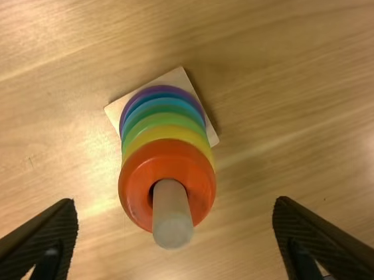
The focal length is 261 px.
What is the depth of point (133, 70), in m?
0.256
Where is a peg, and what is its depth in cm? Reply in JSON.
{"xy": [172, 216], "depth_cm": 8.9}
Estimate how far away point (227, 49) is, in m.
0.256
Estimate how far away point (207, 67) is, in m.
0.259
